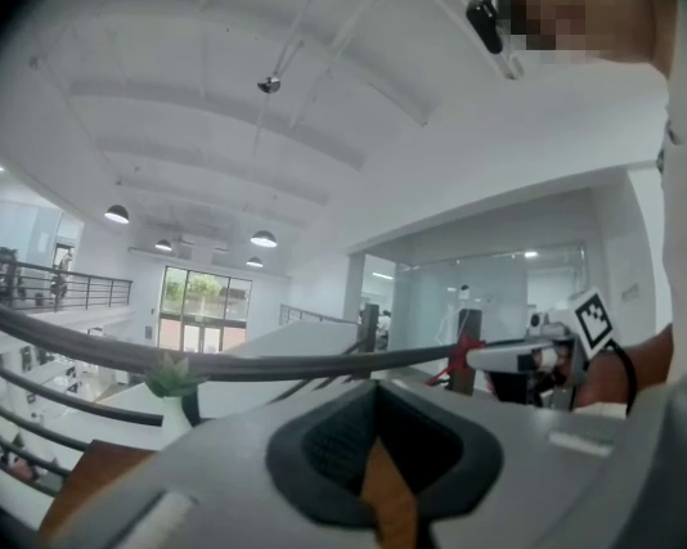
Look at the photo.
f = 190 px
Q: How far from the camera would you say pixel (494, 207) is?
A: 1.42 metres
Q: Could you estimate how far pixel (228, 228) is from the camera?
A: 6.34 metres
Q: How much is the distance from pixel (228, 228) to pixel (313, 178)?
A: 4.05 metres
Q: 0.4 metres: is pixel (283, 370) farther than that from the camera? Reply YES or NO.
A: YES
Q: From the camera, how far is pixel (263, 180)?
A: 4.09 metres
